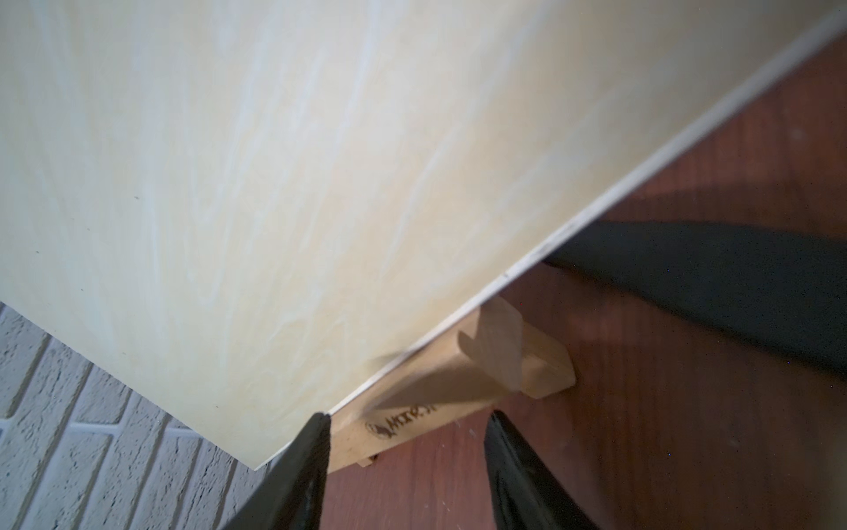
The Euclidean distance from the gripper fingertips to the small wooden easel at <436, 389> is 19 mm.
